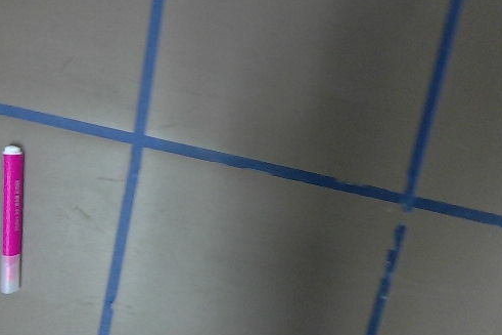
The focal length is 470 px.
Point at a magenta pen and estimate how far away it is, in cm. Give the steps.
Pixel: (13, 156)
Edges: (11, 292), (13, 146)
Size in the image = √((13 - 11)² + (292 - 146)²) = 146 px
Physical size ≈ 13.7 cm
Distance from the camera = focal length · physical size / size in the image = 470 · 13.7 / 146 = 44.1 cm
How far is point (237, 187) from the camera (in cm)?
42.0
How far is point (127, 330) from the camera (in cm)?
44.9
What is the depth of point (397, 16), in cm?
39.0
